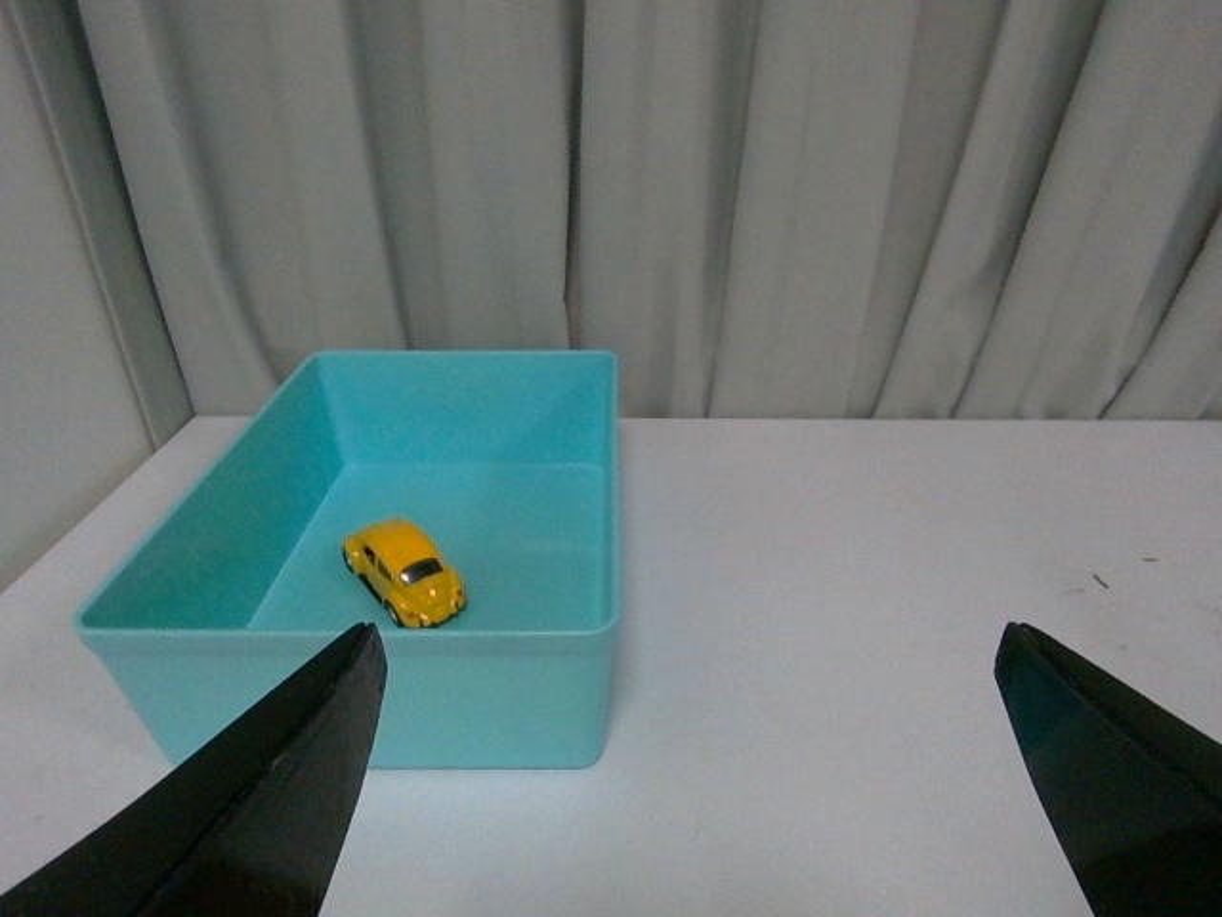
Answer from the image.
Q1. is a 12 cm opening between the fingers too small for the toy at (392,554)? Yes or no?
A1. No.

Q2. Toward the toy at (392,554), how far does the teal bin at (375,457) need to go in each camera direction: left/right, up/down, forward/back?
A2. Right 6.6 cm, down 5.9 cm, back 18.2 cm.

